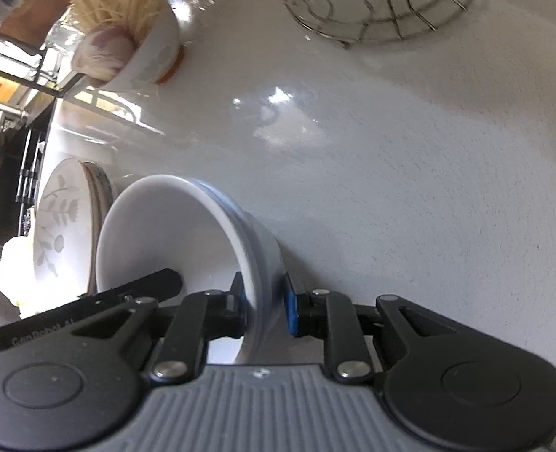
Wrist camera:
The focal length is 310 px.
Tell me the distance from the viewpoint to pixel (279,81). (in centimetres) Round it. Depth: 22 centimetres.
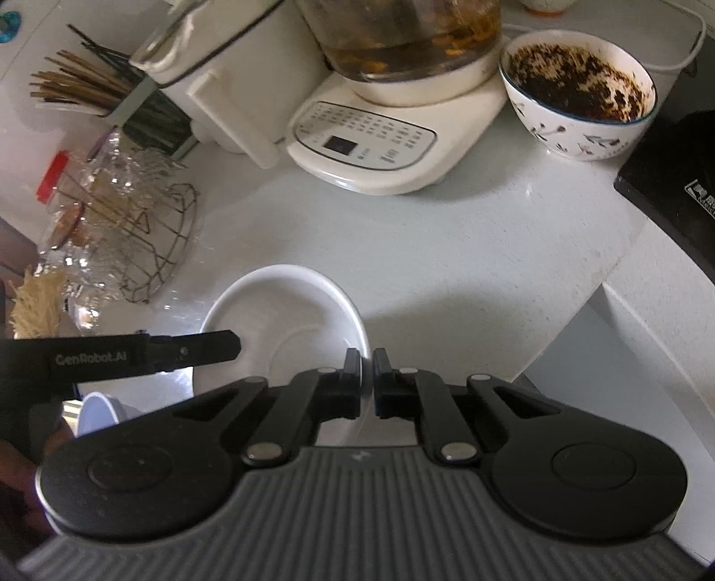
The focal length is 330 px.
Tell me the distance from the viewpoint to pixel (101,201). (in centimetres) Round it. Depth: 25 centimetres.
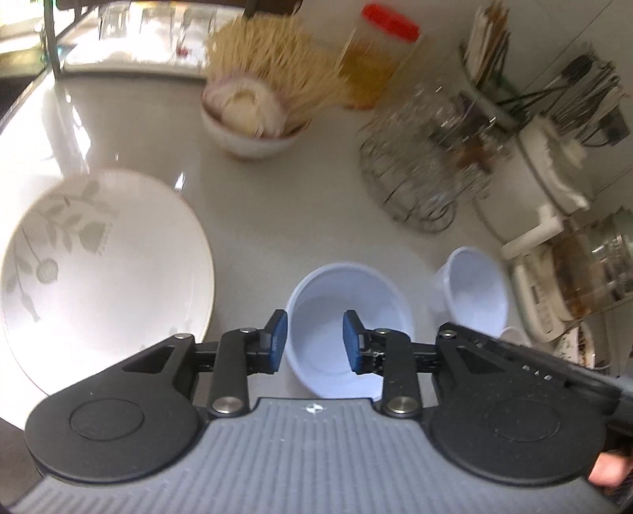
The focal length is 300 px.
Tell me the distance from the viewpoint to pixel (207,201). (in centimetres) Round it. Depth: 28 centimetres.
